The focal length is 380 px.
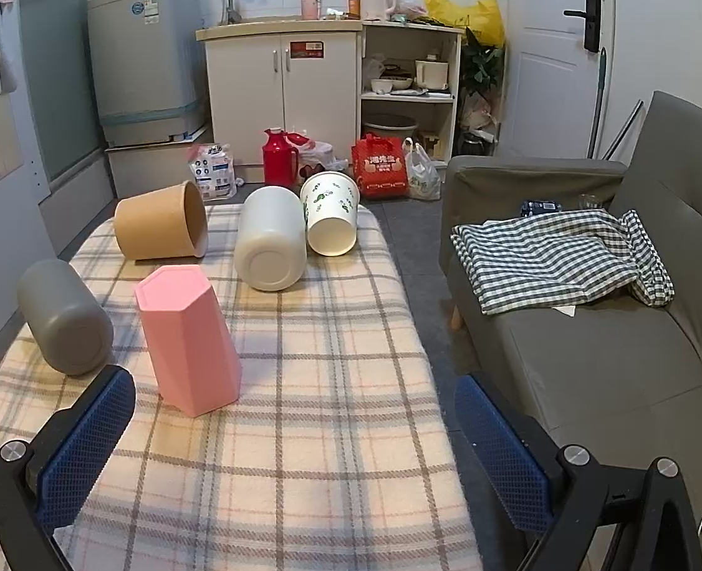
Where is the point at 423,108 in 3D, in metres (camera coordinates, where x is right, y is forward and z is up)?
(0.412, 1.876, 0.928)

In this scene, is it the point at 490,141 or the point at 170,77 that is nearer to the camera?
the point at 170,77

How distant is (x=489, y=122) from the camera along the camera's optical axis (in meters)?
1.929

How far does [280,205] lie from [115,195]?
183.2 centimetres

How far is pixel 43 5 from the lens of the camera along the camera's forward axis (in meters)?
0.863

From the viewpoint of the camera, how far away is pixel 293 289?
1.250ft

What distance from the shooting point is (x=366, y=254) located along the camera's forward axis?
0.433m

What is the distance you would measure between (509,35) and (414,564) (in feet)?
7.127

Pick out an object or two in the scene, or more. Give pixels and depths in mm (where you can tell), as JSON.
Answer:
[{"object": "brown paper cup", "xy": [161, 222], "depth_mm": 361}, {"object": "pink hexagonal cup", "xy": [190, 339], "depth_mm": 222}, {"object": "grey sofa", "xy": [638, 339]}, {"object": "white cup", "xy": [270, 239], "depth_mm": 342}, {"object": "printed paper cup", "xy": [331, 213], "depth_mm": 401}, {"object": "checked cloth", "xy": [564, 259], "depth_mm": 748}]

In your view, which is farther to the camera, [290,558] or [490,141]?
[490,141]

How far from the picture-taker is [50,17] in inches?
36.88

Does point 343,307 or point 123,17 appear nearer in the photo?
point 343,307

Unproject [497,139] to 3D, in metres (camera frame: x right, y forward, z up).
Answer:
(0.853, 1.963, 0.800)

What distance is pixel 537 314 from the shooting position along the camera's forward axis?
67.4 cm

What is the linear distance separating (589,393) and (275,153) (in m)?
1.344

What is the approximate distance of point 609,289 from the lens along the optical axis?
67.3cm

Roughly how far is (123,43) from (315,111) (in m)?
0.976

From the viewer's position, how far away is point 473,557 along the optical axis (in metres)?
0.183
